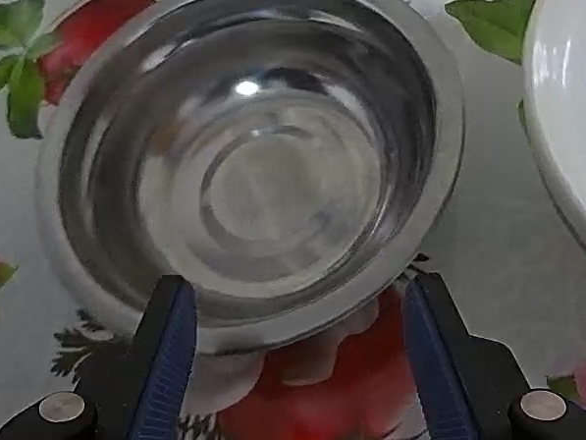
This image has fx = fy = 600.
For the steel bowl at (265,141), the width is 12.6 cm.
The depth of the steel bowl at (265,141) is 21.1 cm.
